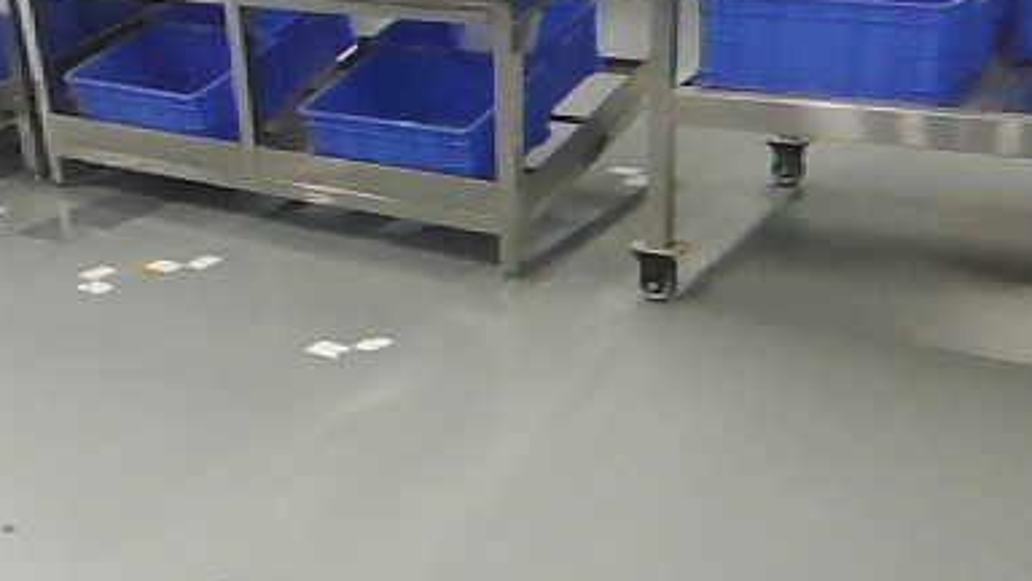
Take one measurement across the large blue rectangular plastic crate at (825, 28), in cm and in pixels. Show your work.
Real size ≈ 47.1 cm
Edge pixels: (704, 22), (996, 38)
Size in the image = √((996 - 704)² + (38 - 22)²) = 292 px
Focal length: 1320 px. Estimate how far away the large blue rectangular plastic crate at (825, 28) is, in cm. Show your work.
Depth = focal length × real size / size in the image = 1320 × 47.1 / 292 = 212.9 cm
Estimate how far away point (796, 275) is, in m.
2.39
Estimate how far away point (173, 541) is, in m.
1.76
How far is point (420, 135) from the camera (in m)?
2.46
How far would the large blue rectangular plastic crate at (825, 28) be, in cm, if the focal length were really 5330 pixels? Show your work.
Depth = focal length × real size / size in the image = 5330 × 47.1 / 292 = 859.7 cm
